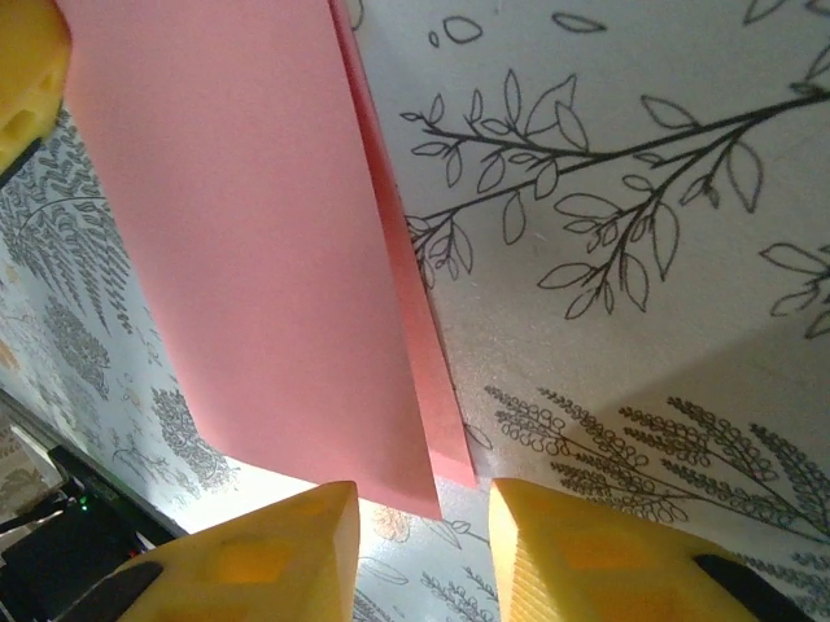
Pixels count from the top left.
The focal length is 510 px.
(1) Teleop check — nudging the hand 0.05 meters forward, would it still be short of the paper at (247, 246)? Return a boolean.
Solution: false
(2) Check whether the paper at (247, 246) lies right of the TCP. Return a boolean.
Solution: false
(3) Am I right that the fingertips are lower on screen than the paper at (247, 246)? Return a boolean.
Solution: true
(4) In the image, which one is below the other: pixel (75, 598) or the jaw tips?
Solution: pixel (75, 598)
